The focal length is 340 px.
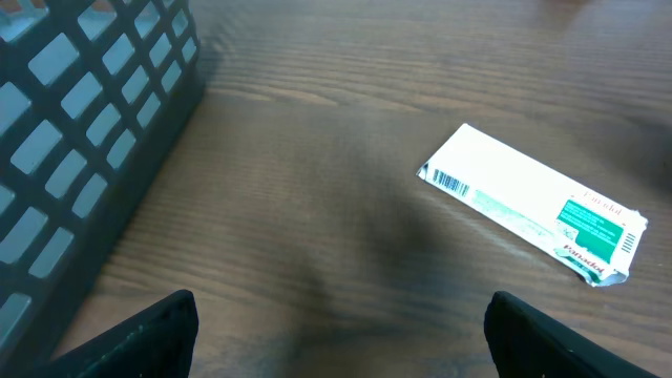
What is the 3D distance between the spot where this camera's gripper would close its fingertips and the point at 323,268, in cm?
12.5

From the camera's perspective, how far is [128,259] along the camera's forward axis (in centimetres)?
22.7

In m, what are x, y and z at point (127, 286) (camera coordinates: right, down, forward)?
(-0.136, 0.062, 0.217)

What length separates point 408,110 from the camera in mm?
290

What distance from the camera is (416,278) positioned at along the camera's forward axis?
0.698 ft

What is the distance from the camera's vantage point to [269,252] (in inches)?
8.91

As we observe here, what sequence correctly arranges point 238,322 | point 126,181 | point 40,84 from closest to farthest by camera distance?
point 40,84 < point 238,322 < point 126,181

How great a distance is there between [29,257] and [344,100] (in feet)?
0.772

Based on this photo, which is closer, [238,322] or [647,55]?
[238,322]

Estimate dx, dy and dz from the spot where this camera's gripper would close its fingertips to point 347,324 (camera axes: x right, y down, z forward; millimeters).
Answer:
(6, 46, 105)

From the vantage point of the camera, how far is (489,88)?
30.2 cm

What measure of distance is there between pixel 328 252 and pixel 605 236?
6.57 inches

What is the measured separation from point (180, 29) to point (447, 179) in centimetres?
22.2

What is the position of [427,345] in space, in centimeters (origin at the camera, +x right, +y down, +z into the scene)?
(5.1, 8.8, 19.2)

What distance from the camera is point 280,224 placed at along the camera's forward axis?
0.237 meters

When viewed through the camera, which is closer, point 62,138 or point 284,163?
point 62,138

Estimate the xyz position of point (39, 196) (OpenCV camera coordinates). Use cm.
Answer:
(-14.6, 0.4, 16.4)

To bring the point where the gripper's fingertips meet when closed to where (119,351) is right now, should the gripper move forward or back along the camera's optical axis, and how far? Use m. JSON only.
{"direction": "back", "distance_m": 0.029}

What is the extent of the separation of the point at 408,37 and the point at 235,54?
0.578 ft

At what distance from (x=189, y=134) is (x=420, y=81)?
20.8 cm

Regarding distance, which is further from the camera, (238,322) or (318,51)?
(318,51)

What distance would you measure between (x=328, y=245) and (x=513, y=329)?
155mm

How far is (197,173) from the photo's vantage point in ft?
0.866

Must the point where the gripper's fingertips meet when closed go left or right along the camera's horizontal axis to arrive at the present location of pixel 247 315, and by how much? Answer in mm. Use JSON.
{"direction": "left", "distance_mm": 54}

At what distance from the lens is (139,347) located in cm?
7.2

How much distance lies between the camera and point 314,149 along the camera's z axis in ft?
0.891

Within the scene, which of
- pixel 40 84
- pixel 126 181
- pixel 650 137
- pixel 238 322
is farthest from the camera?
pixel 650 137
